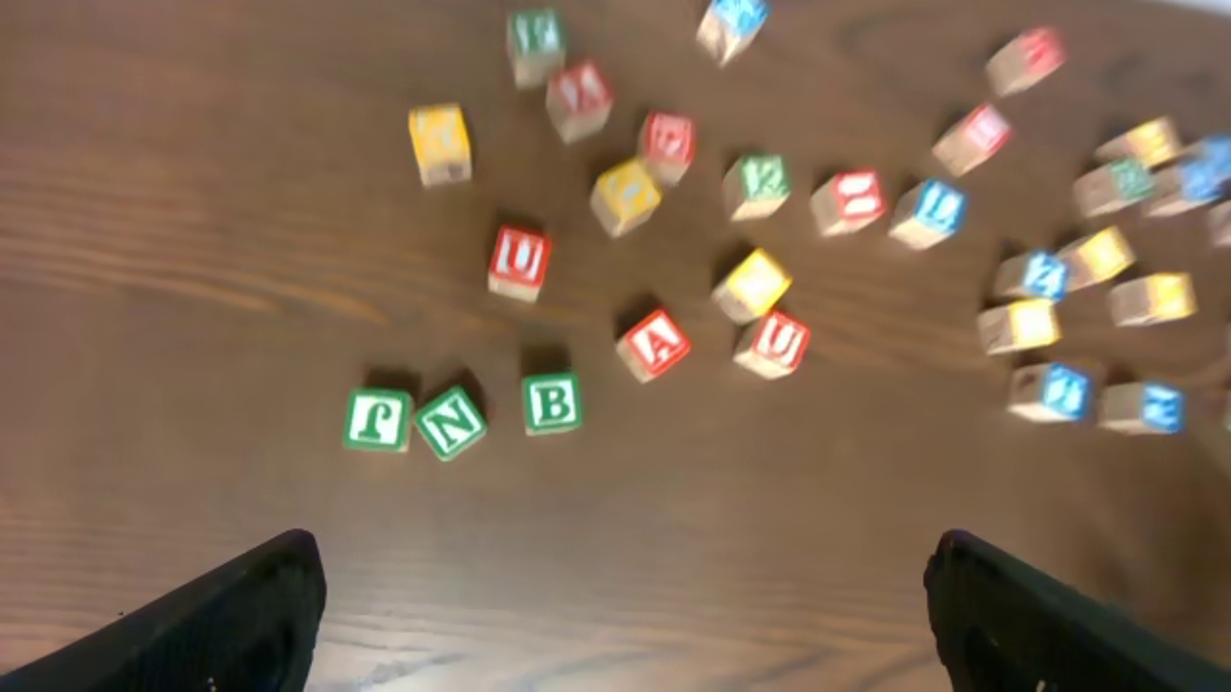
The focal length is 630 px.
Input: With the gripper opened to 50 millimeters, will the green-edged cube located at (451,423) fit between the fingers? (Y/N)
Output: Y
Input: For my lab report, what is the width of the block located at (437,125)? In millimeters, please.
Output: 31 millimeters
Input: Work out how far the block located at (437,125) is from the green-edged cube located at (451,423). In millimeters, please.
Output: 168 millimeters
